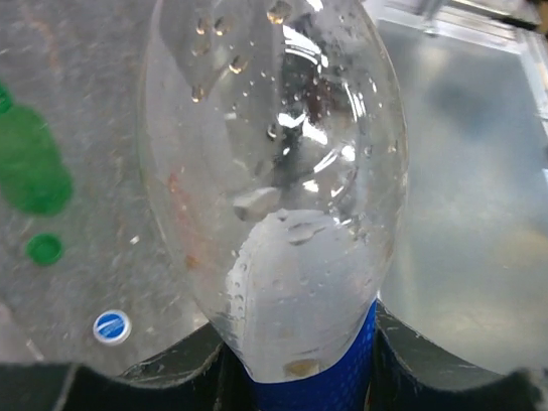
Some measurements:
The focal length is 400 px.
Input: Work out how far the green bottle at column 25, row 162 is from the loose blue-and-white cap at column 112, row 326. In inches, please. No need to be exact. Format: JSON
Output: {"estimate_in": 6}
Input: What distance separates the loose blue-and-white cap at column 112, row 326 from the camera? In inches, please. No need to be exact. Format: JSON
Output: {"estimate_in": 14}
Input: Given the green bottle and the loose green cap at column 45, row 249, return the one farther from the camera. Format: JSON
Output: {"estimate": "loose green cap"}
